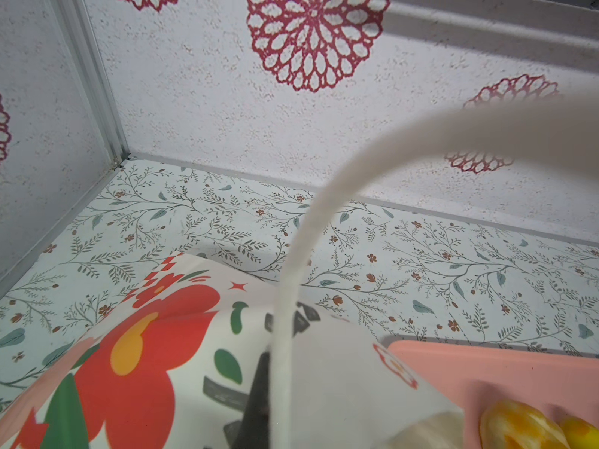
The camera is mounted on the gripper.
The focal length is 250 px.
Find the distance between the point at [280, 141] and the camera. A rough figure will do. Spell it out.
five hundred sixteen millimetres
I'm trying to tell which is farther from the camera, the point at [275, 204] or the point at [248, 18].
the point at [275, 204]
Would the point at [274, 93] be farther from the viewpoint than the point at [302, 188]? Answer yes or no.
no
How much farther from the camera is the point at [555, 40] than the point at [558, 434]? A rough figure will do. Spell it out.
one hundred nineteen millimetres
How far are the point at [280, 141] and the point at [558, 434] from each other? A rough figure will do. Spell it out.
five hundred nineteen millimetres
